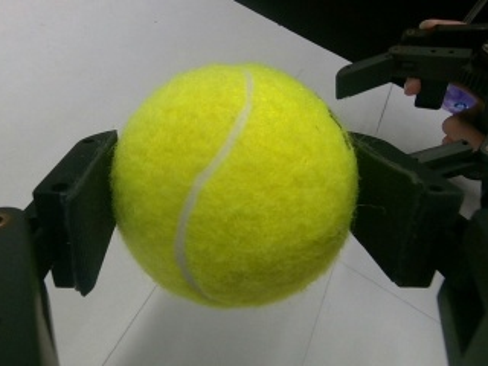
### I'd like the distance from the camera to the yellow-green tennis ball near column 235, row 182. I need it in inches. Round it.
3 inches

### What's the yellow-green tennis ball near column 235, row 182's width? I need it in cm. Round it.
6 centimeters

